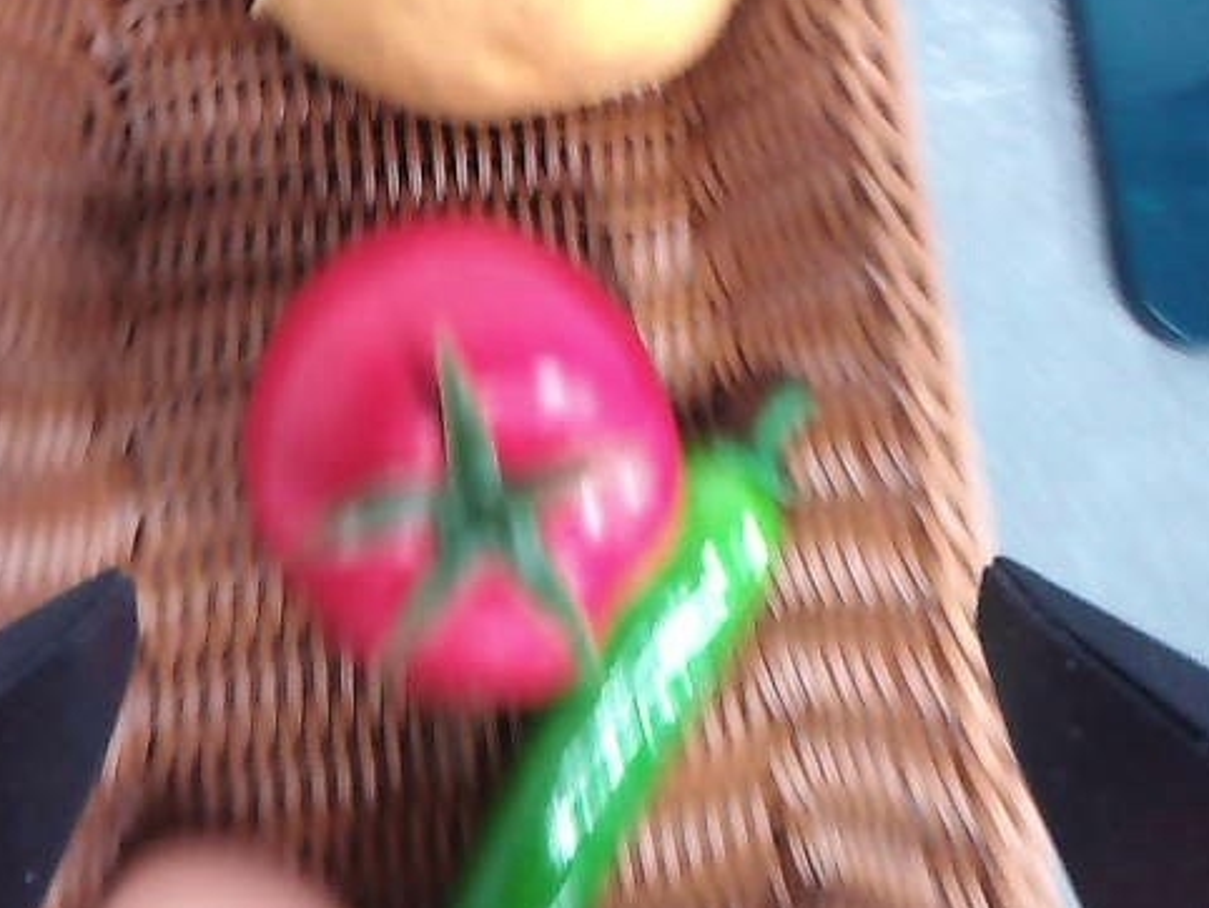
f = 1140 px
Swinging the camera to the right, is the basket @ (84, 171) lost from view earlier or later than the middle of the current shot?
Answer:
Earlier
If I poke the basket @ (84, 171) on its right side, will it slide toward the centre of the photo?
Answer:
No
